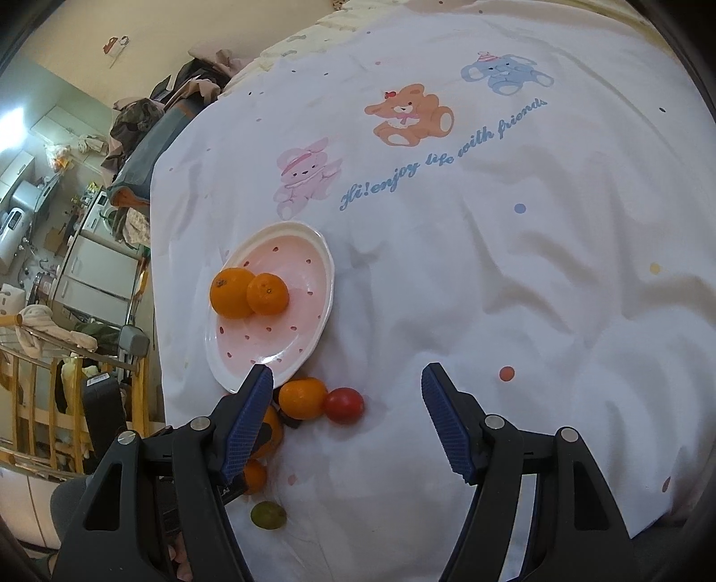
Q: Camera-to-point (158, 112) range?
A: 587 mm
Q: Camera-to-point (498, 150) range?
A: 211 mm
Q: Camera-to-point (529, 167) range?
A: 188 mm
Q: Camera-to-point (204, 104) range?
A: 700 mm
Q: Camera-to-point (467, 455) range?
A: 66 mm
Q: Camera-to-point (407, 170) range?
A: 261 mm
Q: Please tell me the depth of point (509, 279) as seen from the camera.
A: 179 mm
